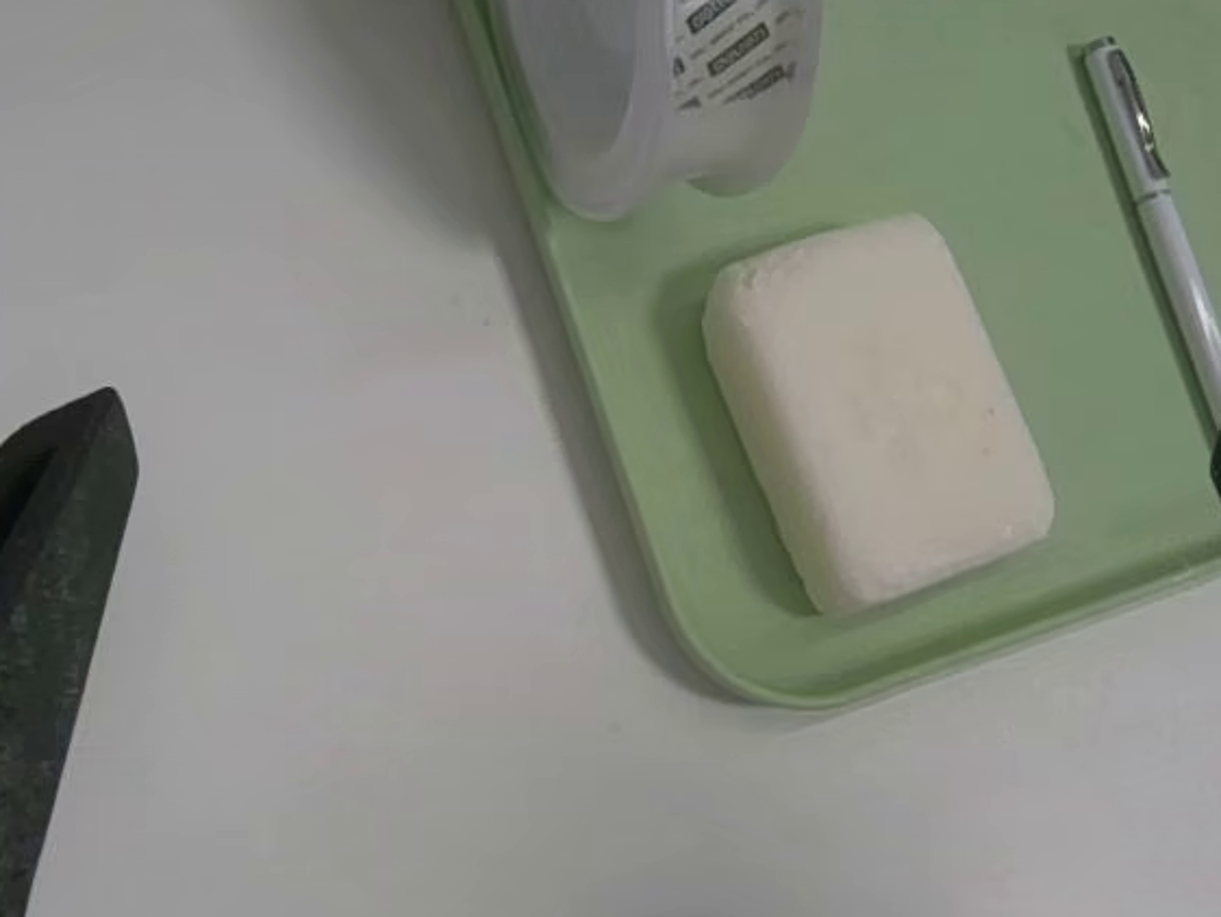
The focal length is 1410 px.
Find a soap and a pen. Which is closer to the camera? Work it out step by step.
Soap: at (876, 413), depth ≈ 31.7 cm
Pen: at (1117, 88), depth ≈ 38.2 cm
Depths: 31.7 < 38.2
Answer: soap
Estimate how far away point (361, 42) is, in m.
0.345
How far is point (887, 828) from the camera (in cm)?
32.7
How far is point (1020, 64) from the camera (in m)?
0.384
